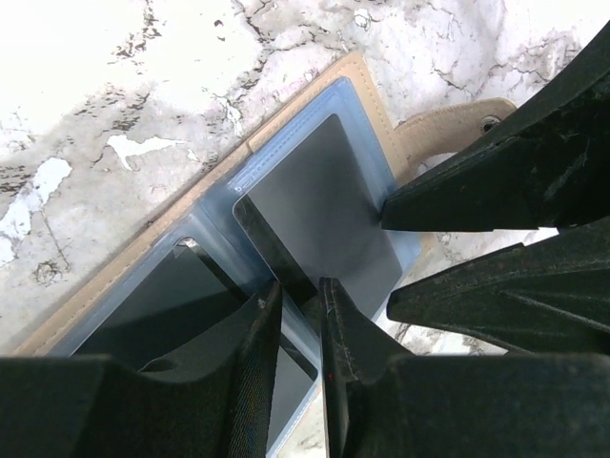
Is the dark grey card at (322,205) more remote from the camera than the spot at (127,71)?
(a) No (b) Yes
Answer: b
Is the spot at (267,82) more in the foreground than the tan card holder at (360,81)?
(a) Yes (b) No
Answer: a
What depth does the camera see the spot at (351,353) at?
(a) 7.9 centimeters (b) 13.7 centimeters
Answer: a
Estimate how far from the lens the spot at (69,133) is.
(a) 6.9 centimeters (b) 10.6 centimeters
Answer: b
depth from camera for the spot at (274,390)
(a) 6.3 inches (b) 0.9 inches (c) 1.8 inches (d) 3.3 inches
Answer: a
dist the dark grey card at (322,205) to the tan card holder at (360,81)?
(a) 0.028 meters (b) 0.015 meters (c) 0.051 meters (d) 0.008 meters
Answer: c
